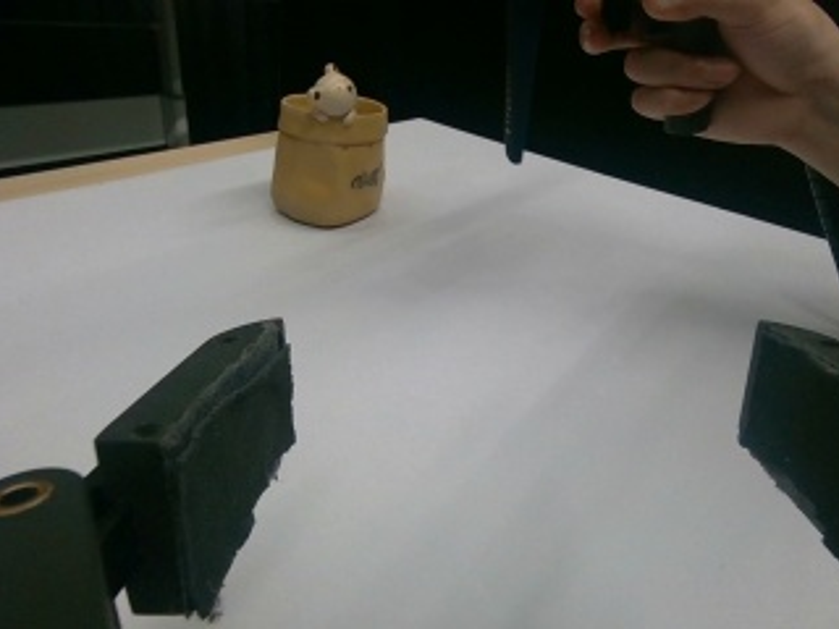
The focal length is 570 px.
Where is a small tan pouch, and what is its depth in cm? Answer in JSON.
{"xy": [329, 153], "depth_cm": 37.9}
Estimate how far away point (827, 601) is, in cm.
20.6
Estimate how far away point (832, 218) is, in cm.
37.6
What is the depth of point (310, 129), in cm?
37.2
